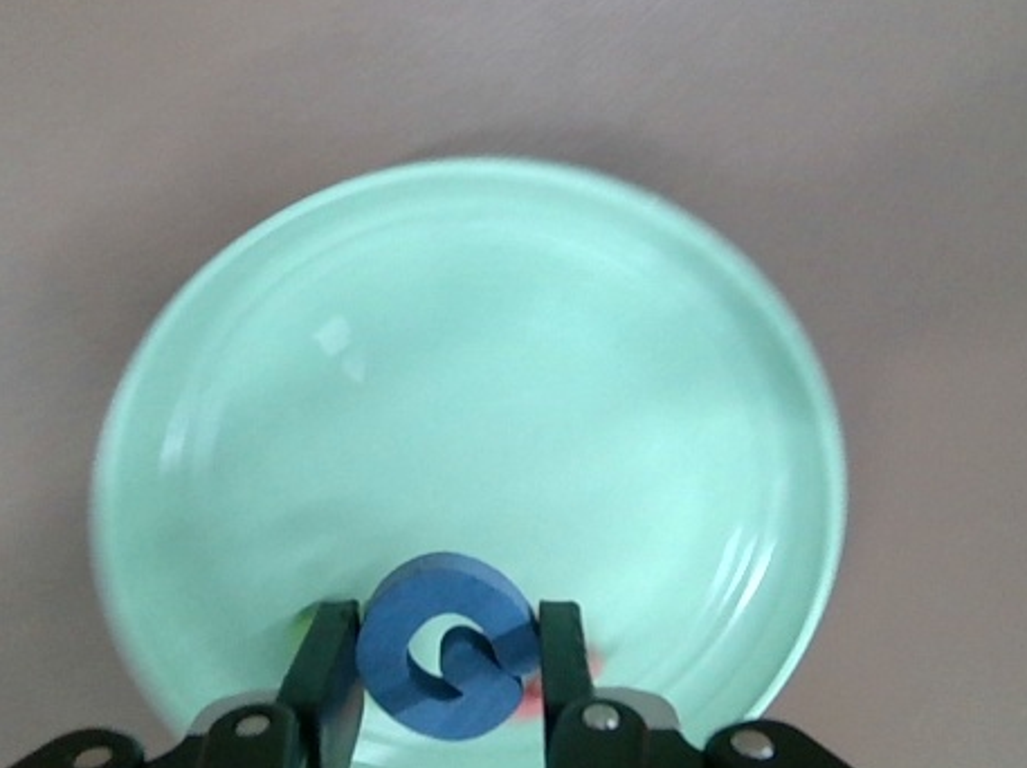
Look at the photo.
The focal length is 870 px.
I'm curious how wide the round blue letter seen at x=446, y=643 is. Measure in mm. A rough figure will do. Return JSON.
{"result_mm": 29}
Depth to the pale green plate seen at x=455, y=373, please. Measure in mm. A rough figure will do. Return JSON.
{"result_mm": 241}
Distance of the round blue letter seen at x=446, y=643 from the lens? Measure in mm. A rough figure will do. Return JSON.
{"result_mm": 146}
